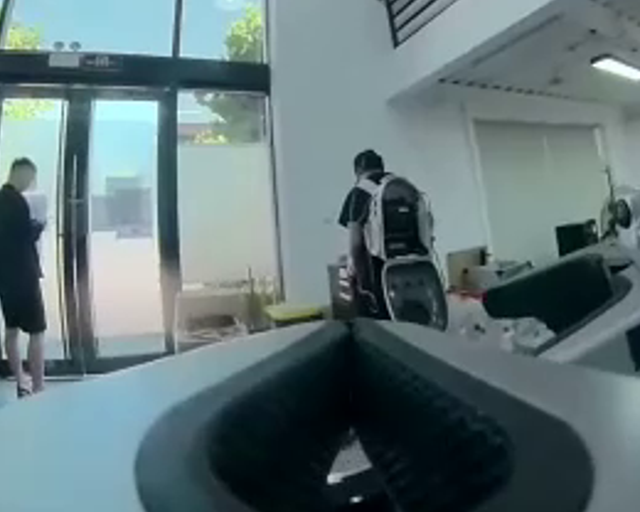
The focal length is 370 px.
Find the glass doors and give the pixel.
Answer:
(94,230)

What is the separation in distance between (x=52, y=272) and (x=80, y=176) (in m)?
1.019

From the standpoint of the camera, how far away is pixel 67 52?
323.7cm

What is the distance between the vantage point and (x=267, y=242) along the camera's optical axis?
168.84 inches

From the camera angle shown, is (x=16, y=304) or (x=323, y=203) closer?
(x=16, y=304)

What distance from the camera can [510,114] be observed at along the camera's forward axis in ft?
17.270

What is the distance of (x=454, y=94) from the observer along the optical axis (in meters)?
4.881

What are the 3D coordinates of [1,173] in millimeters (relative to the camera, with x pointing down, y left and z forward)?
(-626, 3336, 3229)

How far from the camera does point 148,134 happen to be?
12.189ft

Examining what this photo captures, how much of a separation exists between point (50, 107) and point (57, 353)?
256.4 cm

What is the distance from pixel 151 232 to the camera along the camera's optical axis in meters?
3.831

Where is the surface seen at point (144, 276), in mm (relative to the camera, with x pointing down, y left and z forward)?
(279, 1829, 3849)

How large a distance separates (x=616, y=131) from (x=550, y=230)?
10.880ft

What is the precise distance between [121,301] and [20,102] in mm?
2383

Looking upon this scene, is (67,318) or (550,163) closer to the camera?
(67,318)

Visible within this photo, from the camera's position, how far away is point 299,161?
13.775ft

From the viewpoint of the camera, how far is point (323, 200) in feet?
14.184

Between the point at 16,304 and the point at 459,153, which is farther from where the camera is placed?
the point at 459,153
